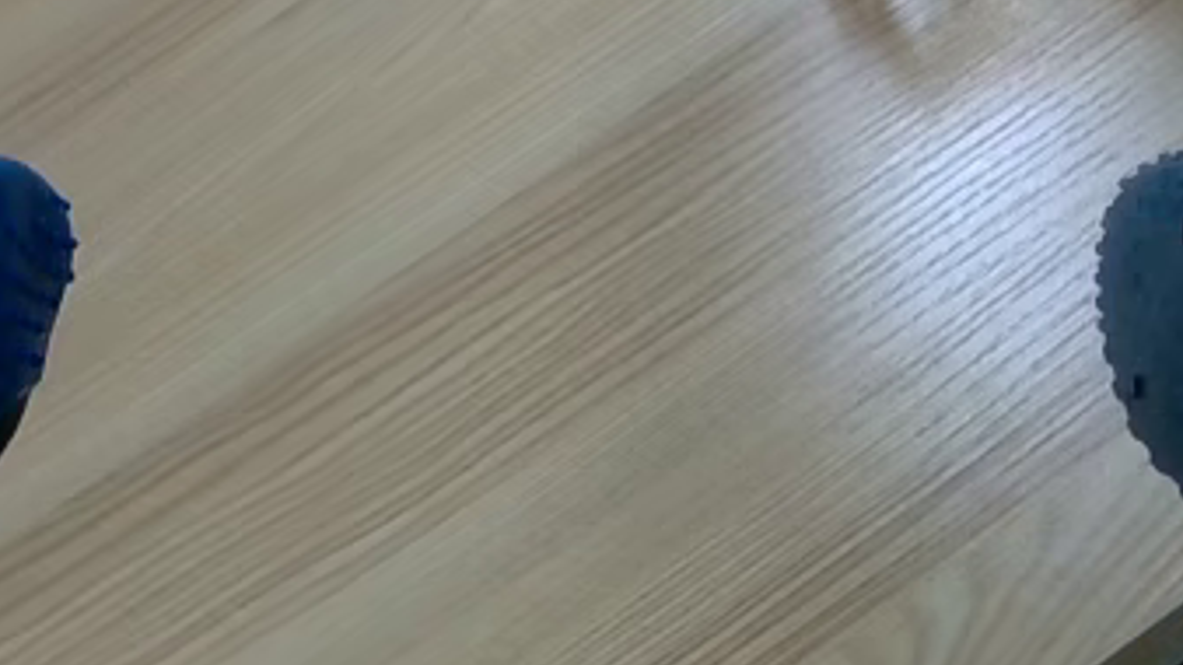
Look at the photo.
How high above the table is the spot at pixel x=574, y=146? roughly 0.0 cm
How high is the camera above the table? roughly 31.5 cm
